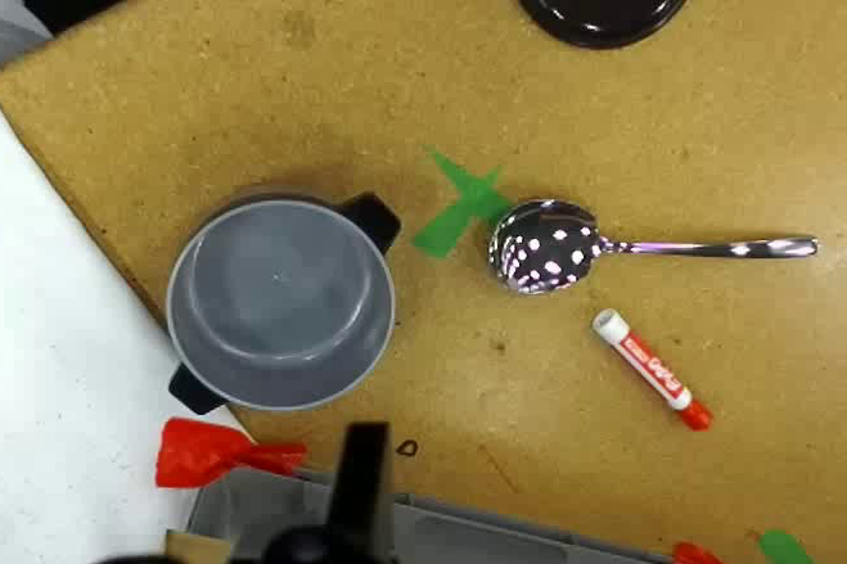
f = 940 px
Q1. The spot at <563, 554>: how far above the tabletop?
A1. It's 2.7 cm up.

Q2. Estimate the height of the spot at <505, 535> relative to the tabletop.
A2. It's 2.1 cm up.

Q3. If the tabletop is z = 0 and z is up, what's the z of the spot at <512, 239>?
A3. It's 2.5 cm up.

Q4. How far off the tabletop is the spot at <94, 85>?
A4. It's 0.0 cm up.

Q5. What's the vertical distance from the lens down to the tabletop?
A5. It's 56.1 cm up.

